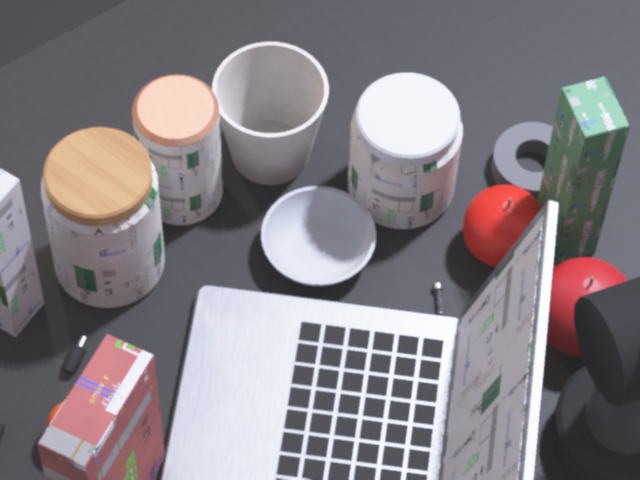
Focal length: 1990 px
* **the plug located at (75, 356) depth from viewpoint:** 1.52 meters
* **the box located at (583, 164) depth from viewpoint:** 1.46 meters
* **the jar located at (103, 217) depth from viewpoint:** 1.44 meters
